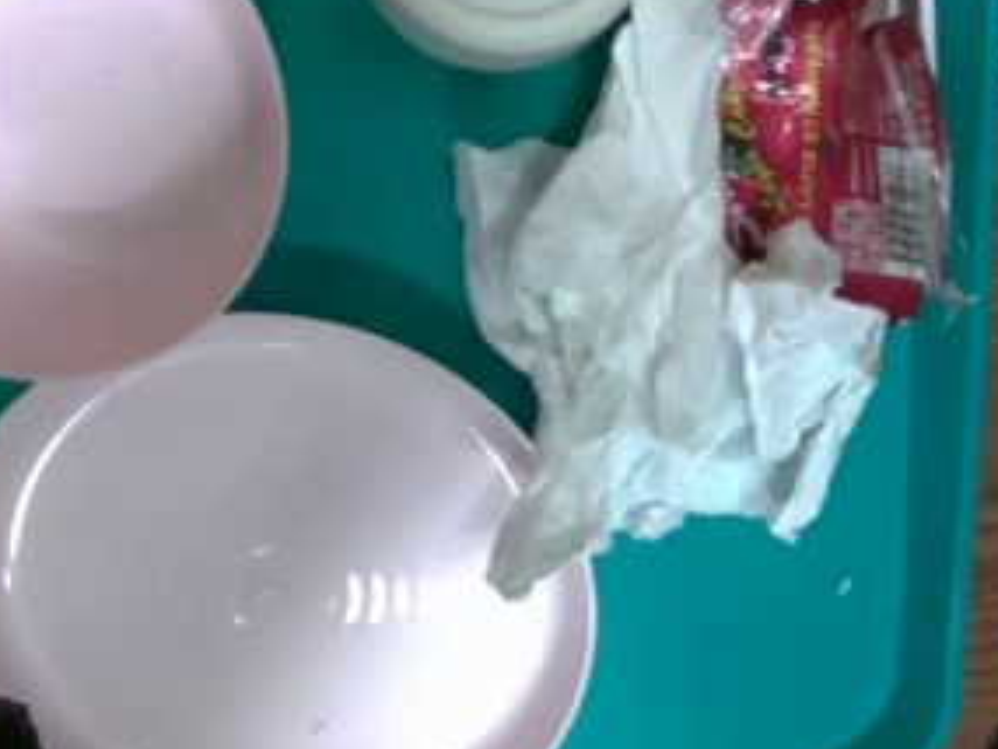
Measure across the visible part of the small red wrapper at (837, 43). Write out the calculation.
Physical size ≈ 4.3 cm
Opposite edges: (727, 61), (914, 31)
Size in pixels = sqrt((914 - 727)^2 + (61 - 31)^2) = 189 px
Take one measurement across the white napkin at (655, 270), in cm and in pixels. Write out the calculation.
Physical size ≈ 9.6 cm
Opposite edges: (469, 287), (836, 255)
Size in pixels = sqrt((836 - 469)^2 + (287 - 255)^2) = 368 px
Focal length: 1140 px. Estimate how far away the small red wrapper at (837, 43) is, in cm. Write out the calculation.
Distance = focal length * physical size / size in pixels = 1140 * 4.3 / 189 = 25.9 cm
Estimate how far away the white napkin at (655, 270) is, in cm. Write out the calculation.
Distance = focal length * physical size / size in pixels = 1140 * 9.6 / 368 = 29.7 cm
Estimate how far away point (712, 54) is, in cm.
26.0
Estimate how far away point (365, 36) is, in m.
0.294
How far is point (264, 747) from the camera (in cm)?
35.9
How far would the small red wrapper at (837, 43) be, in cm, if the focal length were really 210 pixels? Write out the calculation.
Distance = focal length * physical size / size in pixels = 210 * 4.3 / 189 = 4.8 cm
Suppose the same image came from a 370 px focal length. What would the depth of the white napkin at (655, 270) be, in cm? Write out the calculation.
Distance = focal length * physical size / size in pixels = 370 * 9.6 / 368 = 9.7 cm
